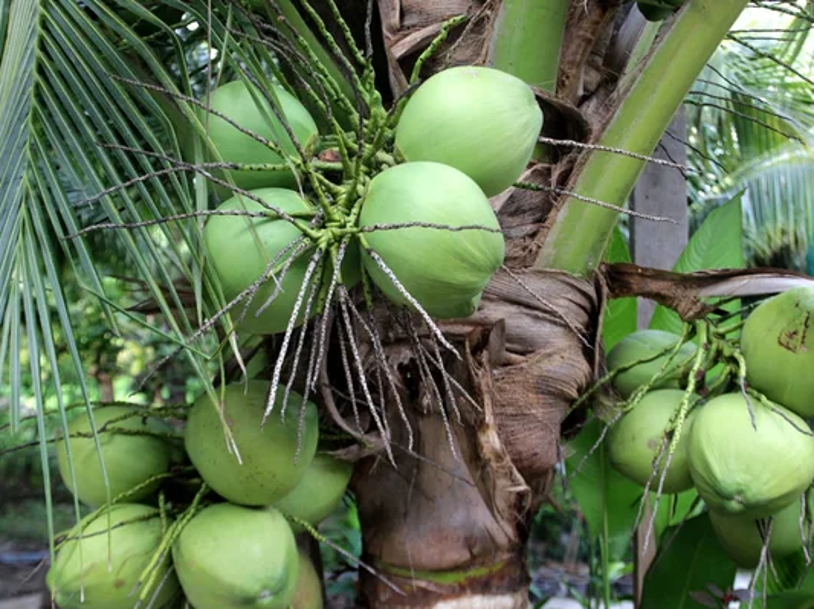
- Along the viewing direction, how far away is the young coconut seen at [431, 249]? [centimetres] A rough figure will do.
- The depth is 159 centimetres.
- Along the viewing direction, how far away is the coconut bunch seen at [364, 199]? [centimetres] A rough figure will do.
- The depth is 167 centimetres.
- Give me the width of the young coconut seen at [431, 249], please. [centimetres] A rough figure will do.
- I'd estimate 20 centimetres.
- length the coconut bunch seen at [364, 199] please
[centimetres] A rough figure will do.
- 41 centimetres, roughly.
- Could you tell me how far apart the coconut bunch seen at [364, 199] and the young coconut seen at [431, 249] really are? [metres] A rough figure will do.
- Close to 0.13 metres.
